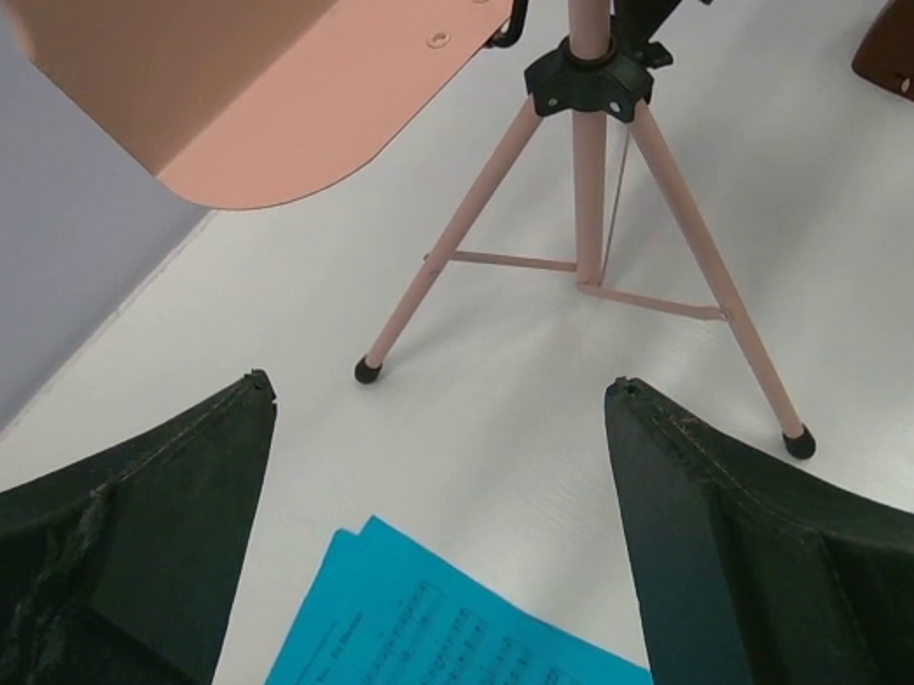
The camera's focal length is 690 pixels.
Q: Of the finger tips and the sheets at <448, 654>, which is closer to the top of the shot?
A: the finger tips
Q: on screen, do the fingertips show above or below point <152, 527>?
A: above
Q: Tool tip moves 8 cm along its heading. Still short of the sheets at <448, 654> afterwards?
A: no
